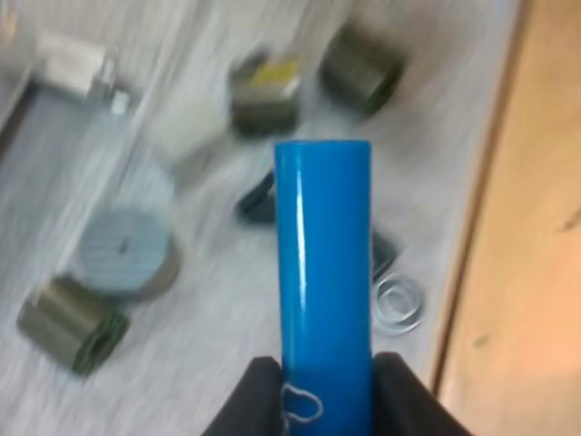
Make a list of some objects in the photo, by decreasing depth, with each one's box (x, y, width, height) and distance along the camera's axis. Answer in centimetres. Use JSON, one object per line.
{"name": "white block", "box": [35, 32, 72, 66], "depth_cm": 33.8}
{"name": "dark green roll", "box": [320, 22, 86, 92], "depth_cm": 31.8}
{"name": "white block", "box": [147, 99, 90, 92], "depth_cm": 30.4}
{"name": "metal ring", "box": [373, 274, 50, 62], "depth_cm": 30.0}
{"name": "gray round disc", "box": [78, 208, 101, 89], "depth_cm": 29.4}
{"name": "dark green roll", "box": [17, 278, 112, 97], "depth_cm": 27.5}

